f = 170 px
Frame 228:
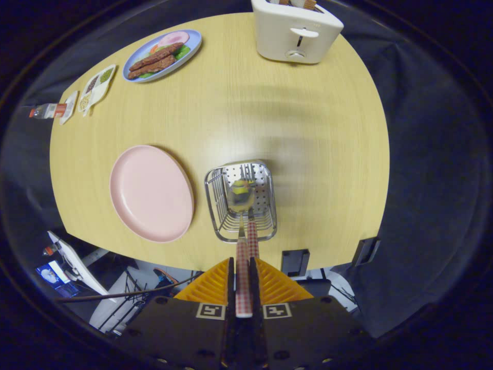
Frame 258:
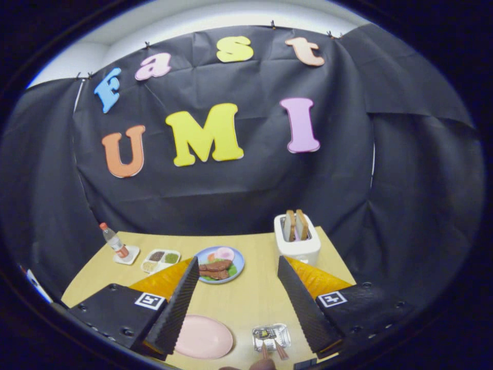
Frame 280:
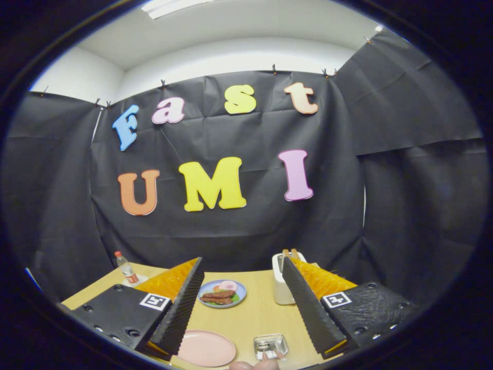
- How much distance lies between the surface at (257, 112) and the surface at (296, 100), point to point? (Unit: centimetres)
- I'd say 27 cm.
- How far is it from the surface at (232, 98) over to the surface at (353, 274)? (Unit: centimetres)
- About 154 cm apart.
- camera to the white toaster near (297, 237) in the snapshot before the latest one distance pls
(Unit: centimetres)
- About 46 cm from the camera.
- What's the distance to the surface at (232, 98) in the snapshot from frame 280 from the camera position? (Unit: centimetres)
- Around 90 cm.
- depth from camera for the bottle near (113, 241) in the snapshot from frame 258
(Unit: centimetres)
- It's 47 cm away.
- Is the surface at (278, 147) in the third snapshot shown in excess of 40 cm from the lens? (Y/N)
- Y
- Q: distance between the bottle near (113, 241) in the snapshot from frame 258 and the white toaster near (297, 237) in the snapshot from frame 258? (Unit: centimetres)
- roughly 70 cm
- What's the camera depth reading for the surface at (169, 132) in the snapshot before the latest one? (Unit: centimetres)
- About 71 cm.
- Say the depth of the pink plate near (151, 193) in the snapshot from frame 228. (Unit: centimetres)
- About 29 cm from the camera.
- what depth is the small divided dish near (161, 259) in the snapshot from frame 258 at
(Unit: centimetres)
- Estimated at 53 cm.
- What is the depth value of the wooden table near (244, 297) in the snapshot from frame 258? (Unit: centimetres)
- Estimated at 39 cm.
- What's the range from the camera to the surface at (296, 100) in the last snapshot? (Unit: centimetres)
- Roughly 87 cm from the viewpoint.
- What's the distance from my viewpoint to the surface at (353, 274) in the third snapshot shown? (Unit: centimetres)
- I'd estimate 76 cm.
